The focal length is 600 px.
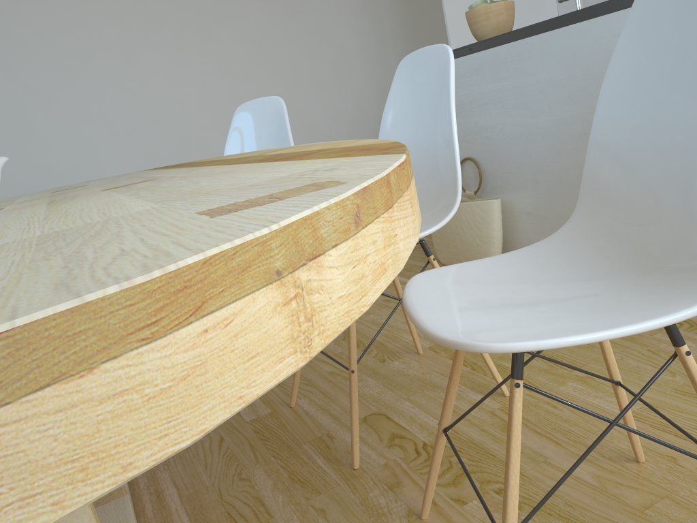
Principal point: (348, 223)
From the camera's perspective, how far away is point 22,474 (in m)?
0.19

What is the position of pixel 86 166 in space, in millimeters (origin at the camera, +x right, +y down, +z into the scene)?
(-1845, -401, 4247)

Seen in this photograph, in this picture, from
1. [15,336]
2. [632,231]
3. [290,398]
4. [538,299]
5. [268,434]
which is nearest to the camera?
[15,336]

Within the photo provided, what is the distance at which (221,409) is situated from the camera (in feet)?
0.78

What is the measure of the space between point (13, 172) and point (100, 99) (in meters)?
0.76

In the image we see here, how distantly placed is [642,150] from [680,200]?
0.12m

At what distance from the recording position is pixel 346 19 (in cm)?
503

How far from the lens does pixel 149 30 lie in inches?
172

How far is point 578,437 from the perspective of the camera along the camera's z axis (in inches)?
51.1

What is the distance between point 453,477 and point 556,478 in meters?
0.20

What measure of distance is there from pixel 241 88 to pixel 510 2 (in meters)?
2.68

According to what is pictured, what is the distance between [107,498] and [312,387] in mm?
686

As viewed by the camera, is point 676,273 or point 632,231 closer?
point 676,273

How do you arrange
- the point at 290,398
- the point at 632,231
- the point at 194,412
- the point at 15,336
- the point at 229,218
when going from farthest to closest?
the point at 290,398, the point at 632,231, the point at 229,218, the point at 194,412, the point at 15,336

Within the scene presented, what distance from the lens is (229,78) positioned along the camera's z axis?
4.64 m

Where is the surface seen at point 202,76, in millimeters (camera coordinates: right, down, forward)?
(-1103, -1109, 4551)

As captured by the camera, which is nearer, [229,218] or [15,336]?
[15,336]

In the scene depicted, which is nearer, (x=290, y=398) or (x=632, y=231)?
(x=632, y=231)

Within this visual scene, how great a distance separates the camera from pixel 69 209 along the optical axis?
697 mm

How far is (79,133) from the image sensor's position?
4.21 meters

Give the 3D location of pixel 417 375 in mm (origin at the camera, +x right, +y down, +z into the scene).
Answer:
(200, 441, 1748)

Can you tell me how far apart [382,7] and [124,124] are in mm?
2368

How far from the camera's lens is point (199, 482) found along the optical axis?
4.68 ft
